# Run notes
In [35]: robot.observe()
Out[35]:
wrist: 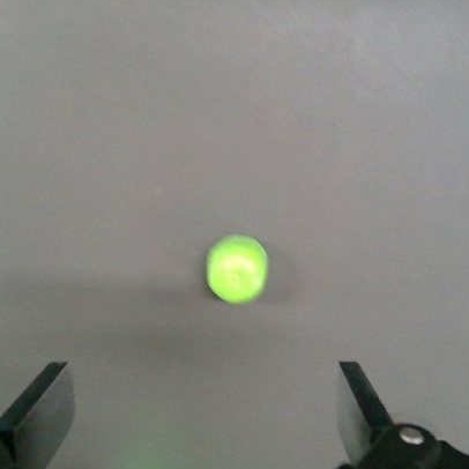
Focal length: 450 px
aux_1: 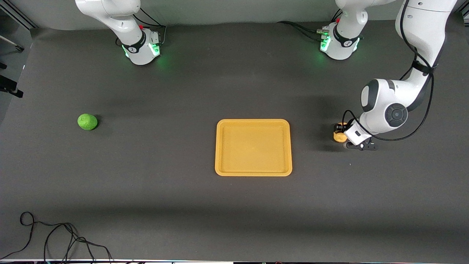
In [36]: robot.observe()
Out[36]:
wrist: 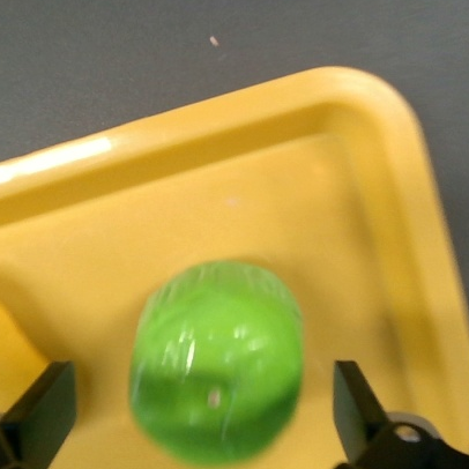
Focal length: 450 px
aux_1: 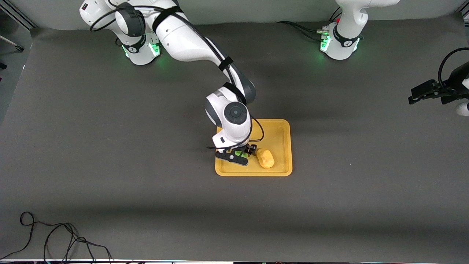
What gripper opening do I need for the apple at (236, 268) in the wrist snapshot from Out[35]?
Somewhere near 7.0 centimeters.
